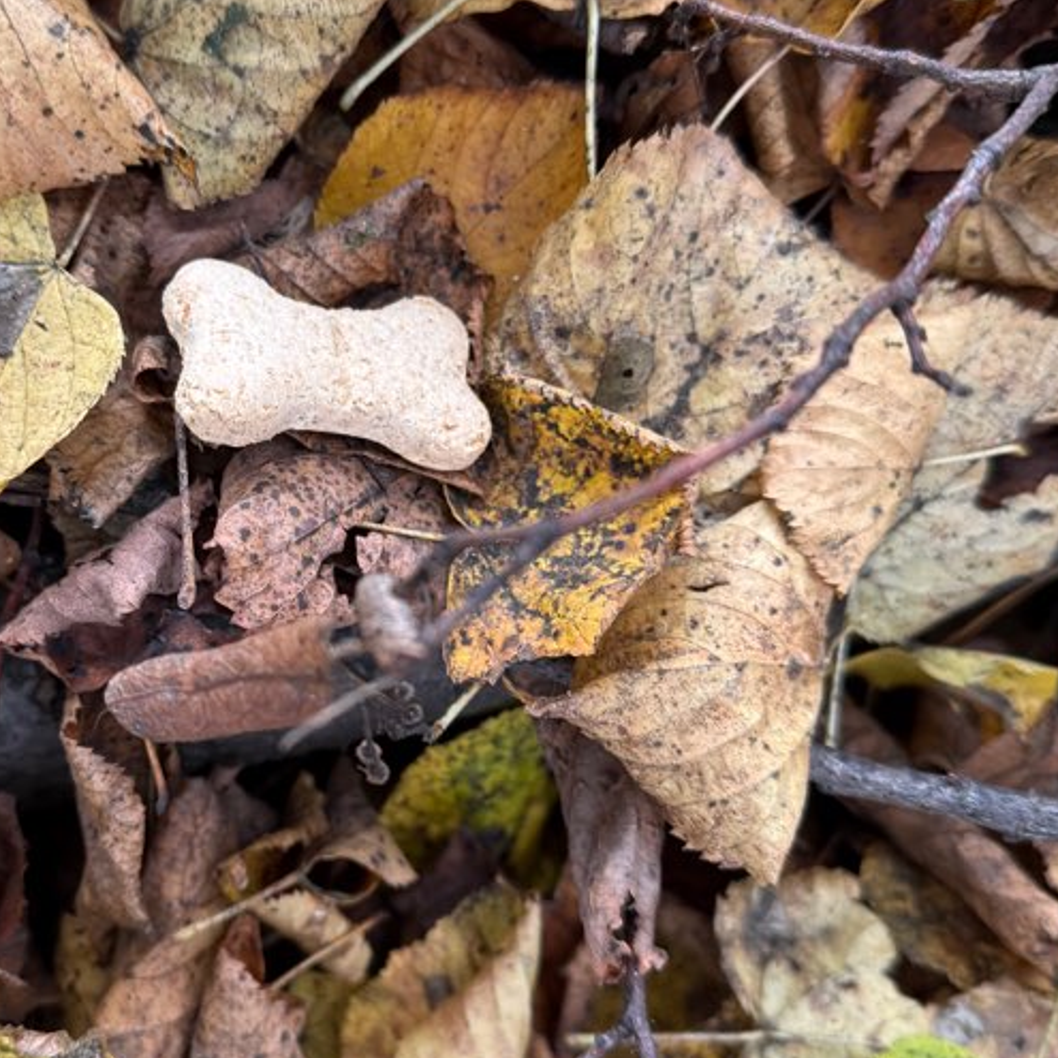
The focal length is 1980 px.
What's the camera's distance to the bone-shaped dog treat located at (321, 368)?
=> ~25.7 cm
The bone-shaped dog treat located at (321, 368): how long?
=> ~4.2 cm
